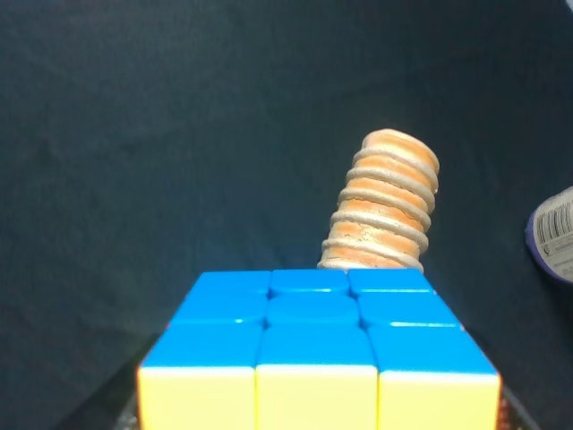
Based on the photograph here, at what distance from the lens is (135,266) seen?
1.105ft

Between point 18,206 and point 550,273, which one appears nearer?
point 18,206

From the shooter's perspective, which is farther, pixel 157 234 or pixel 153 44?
pixel 153 44

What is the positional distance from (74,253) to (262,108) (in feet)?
0.52

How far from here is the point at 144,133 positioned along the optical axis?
0.36 meters

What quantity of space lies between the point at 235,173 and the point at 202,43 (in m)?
0.10

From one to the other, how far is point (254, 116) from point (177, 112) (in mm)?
53

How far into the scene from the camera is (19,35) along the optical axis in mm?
367

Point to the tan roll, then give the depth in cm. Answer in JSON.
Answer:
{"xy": [385, 206], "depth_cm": 34.3}

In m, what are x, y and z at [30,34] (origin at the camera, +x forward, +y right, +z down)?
(0.369, -0.172, -0.122)

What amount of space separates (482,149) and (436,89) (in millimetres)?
59

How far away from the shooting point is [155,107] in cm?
37.2

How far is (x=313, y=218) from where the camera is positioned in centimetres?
37.3

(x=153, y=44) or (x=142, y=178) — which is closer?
(x=142, y=178)

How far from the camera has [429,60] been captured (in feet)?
1.43

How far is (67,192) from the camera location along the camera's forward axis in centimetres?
34.2

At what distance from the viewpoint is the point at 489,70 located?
0.45m

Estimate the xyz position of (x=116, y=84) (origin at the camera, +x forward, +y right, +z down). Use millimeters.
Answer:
(371, -116, -89)

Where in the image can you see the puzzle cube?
[318,359]
